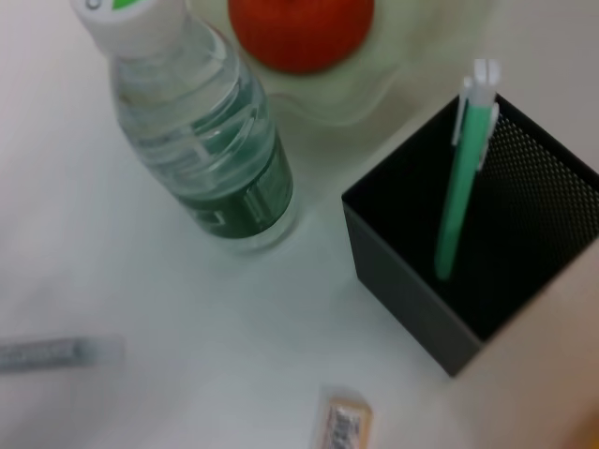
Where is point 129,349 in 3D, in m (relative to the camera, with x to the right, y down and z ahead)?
(-0.092, 0.068, 0.312)

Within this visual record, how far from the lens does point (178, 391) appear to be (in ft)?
0.984

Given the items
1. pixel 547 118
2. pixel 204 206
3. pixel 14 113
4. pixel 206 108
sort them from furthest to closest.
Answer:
1. pixel 14 113
2. pixel 547 118
3. pixel 204 206
4. pixel 206 108

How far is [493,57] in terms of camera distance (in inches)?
13.46

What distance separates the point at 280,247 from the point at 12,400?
0.166 meters

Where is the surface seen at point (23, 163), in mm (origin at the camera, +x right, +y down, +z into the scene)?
(-174, -38, 363)

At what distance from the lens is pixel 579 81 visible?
329 millimetres

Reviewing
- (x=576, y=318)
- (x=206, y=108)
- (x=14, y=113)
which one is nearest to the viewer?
(x=206, y=108)

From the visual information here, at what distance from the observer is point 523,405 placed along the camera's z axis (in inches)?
10.83

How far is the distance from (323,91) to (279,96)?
2.8 cm

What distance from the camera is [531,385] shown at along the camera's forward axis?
278mm

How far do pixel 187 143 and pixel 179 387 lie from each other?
14.8 centimetres

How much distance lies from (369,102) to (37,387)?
0.813 ft

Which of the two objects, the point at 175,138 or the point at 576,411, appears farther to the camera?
the point at 576,411

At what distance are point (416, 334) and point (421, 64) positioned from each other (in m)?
0.169

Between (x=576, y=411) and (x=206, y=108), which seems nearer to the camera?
(x=206, y=108)

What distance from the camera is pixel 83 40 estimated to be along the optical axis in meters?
0.392

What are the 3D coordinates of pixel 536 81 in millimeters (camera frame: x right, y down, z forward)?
(139, -84, 333)

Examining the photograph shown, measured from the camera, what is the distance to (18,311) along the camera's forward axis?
1.076 ft

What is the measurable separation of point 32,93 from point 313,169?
19.9 centimetres

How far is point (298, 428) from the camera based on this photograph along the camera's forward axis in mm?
285

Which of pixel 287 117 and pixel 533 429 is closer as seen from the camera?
pixel 533 429

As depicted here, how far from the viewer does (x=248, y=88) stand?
0.720ft
